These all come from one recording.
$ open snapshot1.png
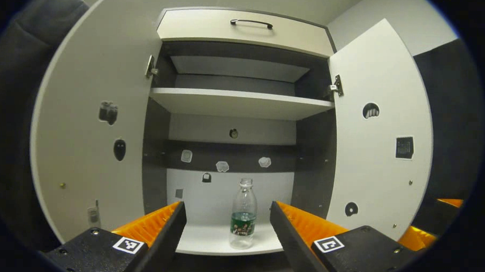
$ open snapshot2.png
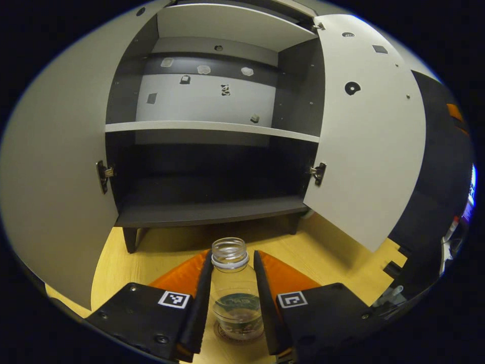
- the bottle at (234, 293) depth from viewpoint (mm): 99
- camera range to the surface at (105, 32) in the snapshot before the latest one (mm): 127
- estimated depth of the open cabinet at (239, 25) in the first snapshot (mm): 363
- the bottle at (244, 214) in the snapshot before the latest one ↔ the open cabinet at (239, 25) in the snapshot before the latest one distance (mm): 545
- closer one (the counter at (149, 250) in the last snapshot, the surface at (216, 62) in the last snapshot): counter at (149, 250) in the last snapshot
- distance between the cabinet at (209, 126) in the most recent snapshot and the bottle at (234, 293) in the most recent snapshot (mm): 244
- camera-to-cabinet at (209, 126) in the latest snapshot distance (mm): 235
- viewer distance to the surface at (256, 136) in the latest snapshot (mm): 529
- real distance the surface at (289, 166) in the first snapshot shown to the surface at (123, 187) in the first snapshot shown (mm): 540
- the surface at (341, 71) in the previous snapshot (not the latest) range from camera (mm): 361
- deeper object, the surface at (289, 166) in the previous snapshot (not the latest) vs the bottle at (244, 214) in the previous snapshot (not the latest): surface at (289, 166) in the previous snapshot (not the latest)
